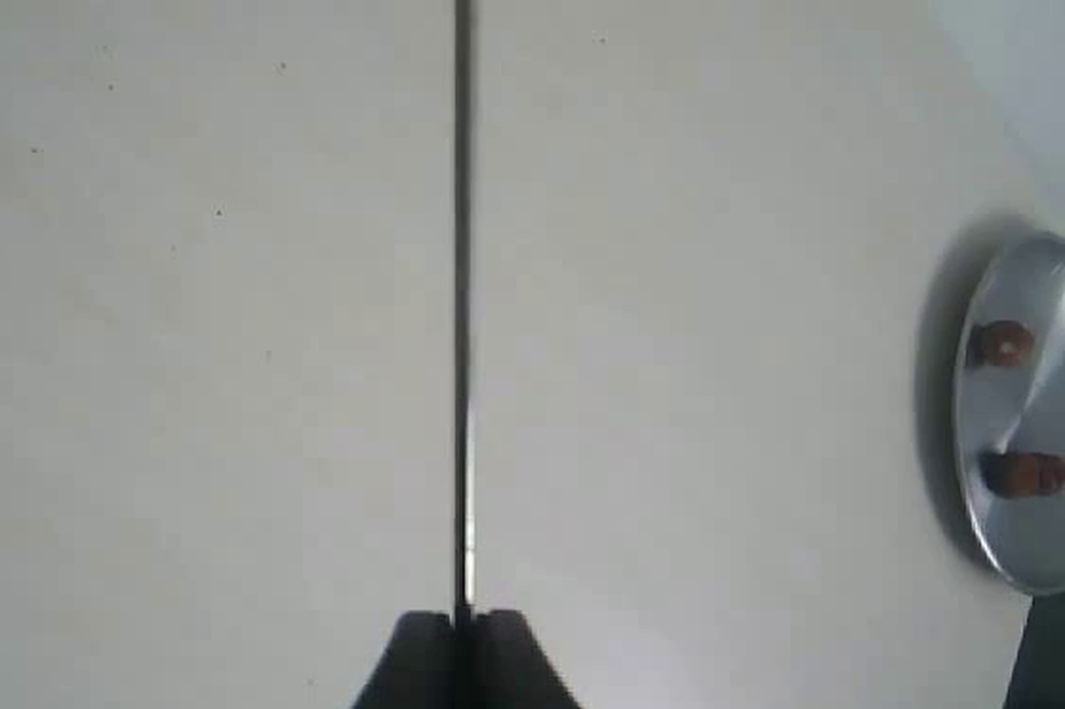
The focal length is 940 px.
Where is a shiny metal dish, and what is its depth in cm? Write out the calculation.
Location: (1008, 405)
Opposite edges: (1008, 246), (1008, 580)
Apparent span = 580 - 246 = 334 px
Real span: about 17.3 cm
Distance = focal length * real span / apparent span = 940 * 17.3 / 334 = 48.7 cm
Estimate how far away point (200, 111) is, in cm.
26.6
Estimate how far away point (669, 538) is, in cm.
37.5
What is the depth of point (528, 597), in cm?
33.4
